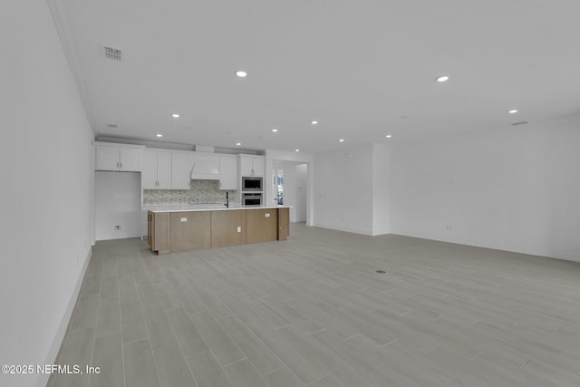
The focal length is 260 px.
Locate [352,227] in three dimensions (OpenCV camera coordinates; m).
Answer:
(2.05, 1.12, 8.37)

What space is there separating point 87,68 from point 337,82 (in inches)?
116

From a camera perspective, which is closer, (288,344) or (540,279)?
(288,344)

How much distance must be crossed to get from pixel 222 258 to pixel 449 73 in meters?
4.59

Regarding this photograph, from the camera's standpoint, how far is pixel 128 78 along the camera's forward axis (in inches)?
125

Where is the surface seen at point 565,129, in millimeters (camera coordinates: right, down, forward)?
(5345, -1251, 4992)

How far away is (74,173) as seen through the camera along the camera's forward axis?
3.24 m

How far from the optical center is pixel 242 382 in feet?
5.75

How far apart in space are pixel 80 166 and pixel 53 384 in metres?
3.06

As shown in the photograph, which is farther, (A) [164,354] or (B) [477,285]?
(B) [477,285]

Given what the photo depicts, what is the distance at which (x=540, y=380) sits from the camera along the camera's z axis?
5.95 ft

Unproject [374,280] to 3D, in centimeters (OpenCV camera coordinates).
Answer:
(125, 128, 379)

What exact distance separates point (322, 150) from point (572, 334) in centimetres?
752

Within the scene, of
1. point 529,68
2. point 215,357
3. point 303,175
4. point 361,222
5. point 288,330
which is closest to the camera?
point 215,357

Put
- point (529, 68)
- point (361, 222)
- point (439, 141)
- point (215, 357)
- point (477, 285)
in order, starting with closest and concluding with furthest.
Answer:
1. point (215, 357)
2. point (529, 68)
3. point (477, 285)
4. point (439, 141)
5. point (361, 222)

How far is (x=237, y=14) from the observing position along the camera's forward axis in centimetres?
204

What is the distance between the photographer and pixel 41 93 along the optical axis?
5.77ft

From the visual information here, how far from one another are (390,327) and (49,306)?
2.87 m

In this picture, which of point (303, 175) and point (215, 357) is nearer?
point (215, 357)

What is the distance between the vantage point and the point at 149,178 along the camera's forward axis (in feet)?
23.0

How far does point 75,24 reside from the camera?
218cm

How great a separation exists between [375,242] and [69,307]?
601 cm

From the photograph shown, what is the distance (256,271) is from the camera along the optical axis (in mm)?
4184
